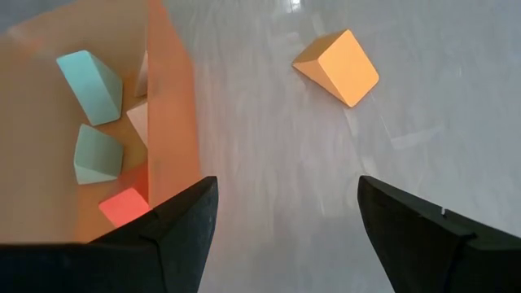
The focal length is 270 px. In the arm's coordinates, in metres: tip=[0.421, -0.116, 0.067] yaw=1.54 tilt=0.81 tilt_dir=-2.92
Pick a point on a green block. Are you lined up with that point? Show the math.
Green block: pixel (98, 154)
Going straight down, the gripper lands at: (301, 217)
Gap right in the picture ≈ -0.136 m
Gap up in the picture ≈ 0.044 m
Picture right, in the arm's axes = (cos(yaw), sin(yaw)) = (cos(1.54), sin(1.54)) = (0.031, 1.000)
Picture up, in the arm's axes = (-sin(yaw), cos(yaw)) = (-1.000, 0.031)
Move = gap right × picture right + gap up × picture up = -0.136 × (0.031, 1.000) + 0.044 × (-1.000, 0.031) = (-0.048, -0.135) m
New position = tip + move = (0.421, -0.116) + (-0.048, -0.135) = (0.373, -0.251) m
Distance to move = √((-0.048)² + (-0.135)²) = 0.143 m
Lined up (within 0.02 m)? 0.143 ≥ 0.02, so no
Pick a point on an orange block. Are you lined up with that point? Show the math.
Orange block: pixel (334, 62)
Going straight down, the gripper lands at: (301, 217)
Gap right in the picture ≈ 0.029 m
Gap up in the picture ≈ 0.090 m
Picture right, in the arm's axes = (cos(yaw), sin(yaw)) = (cos(1.54), sin(1.54)) = (0.031, 1.000)
Picture up, in the arm's axes = (-sin(yaw), cos(yaw)) = (-1.000, 0.031)
Move = gap right × picture right + gap up × picture up = 0.029 × (0.031, 1.000) + 0.090 × (-1.000, 0.031) = (-0.089, 0.032) m
New position = tip + move = (0.421, -0.116) + (-0.089, 0.032) = (0.332, -0.084) m
Distance to move = √((-0.089)² + 0.032²) = 0.095 m
Lined up (within 0.02 m)? 0.095 ≥ 0.02, so no
